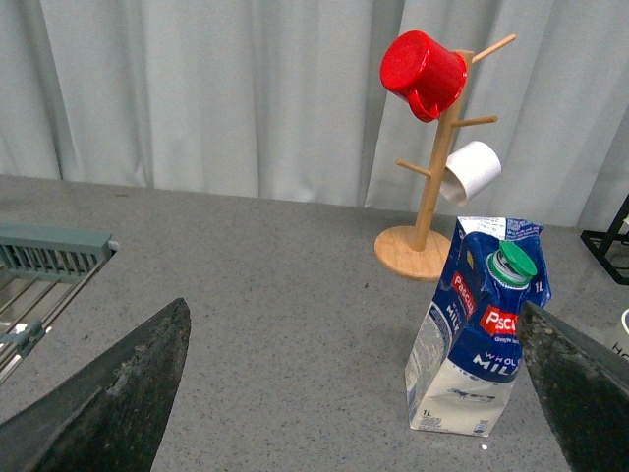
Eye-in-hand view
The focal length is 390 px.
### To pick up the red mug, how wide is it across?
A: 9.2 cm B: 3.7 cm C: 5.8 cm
A

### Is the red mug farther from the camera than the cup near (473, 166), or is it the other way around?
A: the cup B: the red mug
A

